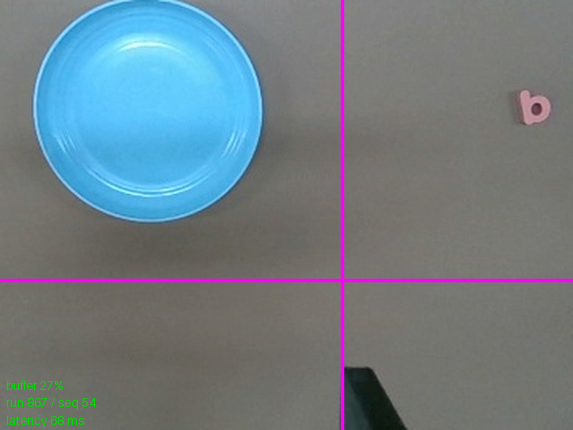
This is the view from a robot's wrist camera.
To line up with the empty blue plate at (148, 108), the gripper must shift left.
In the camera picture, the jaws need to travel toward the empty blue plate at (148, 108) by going up.
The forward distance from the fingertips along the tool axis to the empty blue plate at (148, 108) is 39 cm.
